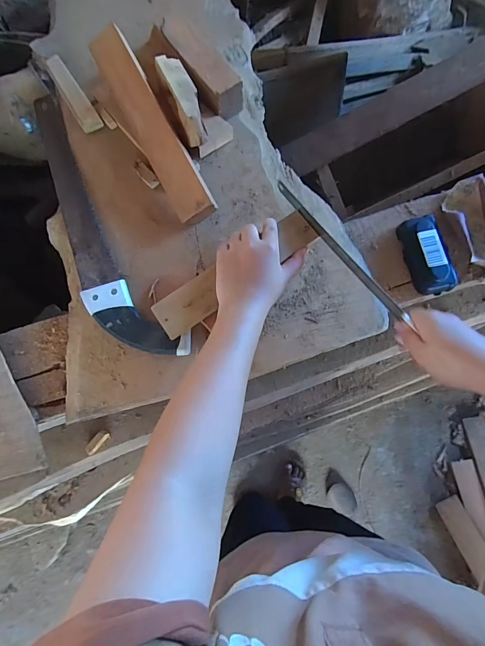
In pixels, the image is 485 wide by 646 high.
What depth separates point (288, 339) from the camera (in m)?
0.454

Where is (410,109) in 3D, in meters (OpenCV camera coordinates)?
(0.290, -0.368, 0.611)

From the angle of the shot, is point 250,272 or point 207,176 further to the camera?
point 207,176

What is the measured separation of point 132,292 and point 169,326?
9.9cm

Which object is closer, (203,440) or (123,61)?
(203,440)

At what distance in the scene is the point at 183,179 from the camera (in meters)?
0.482

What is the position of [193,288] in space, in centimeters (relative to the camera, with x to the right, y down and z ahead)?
(-6.0, -4.2, 43.2)

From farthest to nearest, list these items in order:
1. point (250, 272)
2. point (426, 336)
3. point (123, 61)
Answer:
1. point (123, 61)
2. point (250, 272)
3. point (426, 336)

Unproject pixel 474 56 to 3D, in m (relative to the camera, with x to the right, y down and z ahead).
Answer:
(0.386, -0.443, 0.588)

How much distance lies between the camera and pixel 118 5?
0.643 meters

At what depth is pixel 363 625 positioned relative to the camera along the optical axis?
243 millimetres

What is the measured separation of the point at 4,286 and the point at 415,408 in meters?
1.310

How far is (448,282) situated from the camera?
0.464 meters

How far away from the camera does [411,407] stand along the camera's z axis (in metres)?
1.257

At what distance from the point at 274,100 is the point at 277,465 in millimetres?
1055

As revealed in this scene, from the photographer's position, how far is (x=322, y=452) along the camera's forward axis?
123.7 cm

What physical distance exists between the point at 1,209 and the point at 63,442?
1.841 ft

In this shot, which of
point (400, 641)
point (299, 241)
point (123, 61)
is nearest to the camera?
point (400, 641)

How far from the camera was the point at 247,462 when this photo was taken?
1.187 metres

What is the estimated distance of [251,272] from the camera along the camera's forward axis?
0.396 meters

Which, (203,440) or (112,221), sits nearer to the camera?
(203,440)

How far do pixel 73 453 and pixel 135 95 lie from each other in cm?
55.2

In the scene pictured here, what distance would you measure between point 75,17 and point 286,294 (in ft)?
2.144
